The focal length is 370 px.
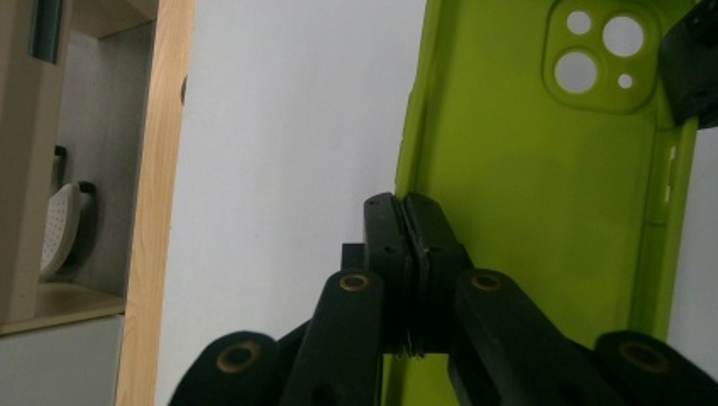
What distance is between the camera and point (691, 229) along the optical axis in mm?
170

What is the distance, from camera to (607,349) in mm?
57

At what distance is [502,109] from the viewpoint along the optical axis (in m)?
0.106

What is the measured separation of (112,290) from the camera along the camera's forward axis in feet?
4.864

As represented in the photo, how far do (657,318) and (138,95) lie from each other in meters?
1.802

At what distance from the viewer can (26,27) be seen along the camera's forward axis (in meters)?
1.061

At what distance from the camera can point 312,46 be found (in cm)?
29.0

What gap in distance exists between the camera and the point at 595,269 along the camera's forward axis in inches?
3.87

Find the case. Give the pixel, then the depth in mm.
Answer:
(541,185), 103 mm

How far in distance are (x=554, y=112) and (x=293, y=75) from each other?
0.769ft

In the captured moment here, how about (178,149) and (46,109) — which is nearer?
(178,149)

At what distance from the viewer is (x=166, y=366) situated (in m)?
0.342

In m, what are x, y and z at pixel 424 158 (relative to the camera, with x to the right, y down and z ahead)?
(0.019, -0.013, 0.109)

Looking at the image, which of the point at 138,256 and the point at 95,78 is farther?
the point at 95,78

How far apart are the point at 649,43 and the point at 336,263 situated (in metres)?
0.208

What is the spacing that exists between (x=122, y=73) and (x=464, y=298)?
1939 millimetres

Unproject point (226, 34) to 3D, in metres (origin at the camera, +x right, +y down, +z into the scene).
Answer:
(-0.125, -0.156, 0.340)

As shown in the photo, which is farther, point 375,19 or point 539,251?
point 375,19
